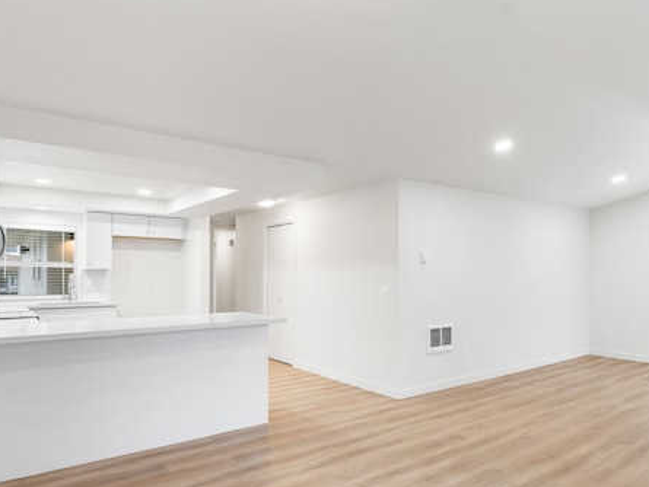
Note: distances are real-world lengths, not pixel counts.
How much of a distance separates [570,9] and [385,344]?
3.59 meters

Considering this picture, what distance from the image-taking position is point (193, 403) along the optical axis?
3.85 metres

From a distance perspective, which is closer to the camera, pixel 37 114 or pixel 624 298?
pixel 37 114

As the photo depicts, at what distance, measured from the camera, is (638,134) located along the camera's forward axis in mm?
4338

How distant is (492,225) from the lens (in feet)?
19.2

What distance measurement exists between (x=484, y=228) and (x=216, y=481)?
14.0 feet

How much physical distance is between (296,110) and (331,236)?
2.72m

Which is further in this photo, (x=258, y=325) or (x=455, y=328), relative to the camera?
(x=455, y=328)

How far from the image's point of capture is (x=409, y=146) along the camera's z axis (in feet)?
13.8

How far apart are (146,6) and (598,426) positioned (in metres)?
4.42

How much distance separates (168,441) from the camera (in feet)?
12.2

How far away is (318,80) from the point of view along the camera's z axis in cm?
308

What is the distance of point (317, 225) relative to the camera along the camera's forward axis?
6.27m

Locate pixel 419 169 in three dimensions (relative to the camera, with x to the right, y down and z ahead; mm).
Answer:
(995, -755, 4798)

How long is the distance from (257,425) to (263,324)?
888 mm

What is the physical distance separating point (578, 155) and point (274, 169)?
3.17 m

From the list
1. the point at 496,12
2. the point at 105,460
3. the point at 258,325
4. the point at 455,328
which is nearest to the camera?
the point at 496,12

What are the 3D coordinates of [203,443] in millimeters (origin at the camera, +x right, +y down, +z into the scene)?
(-930, 1575, 3709)

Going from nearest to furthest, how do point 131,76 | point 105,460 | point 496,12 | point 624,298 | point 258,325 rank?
point 496,12 → point 131,76 → point 105,460 → point 258,325 → point 624,298

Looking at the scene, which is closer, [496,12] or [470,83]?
[496,12]

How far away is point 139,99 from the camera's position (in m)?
3.18

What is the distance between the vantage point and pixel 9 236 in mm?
6836

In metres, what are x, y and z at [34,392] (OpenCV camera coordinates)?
(-1.90, 1.00, 3.30)
